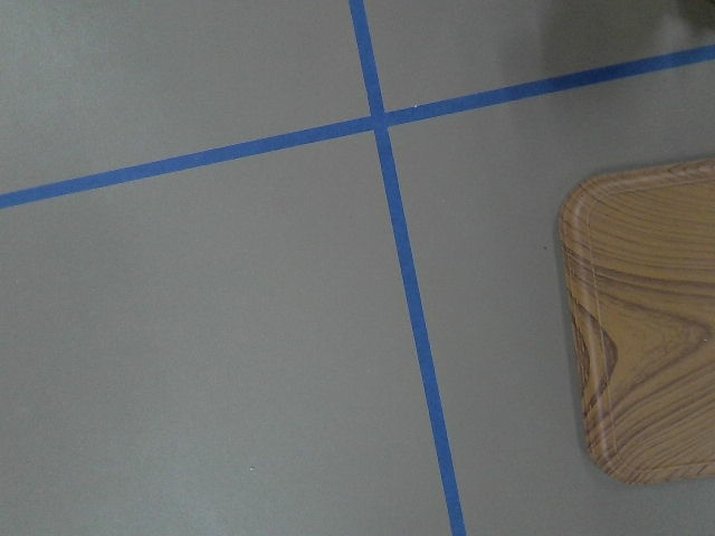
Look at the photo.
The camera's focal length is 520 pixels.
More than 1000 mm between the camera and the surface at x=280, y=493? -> No.
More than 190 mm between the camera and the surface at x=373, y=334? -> Yes.
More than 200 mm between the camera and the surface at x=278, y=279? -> Yes.
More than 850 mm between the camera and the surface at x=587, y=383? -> No.
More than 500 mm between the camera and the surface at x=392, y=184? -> No.
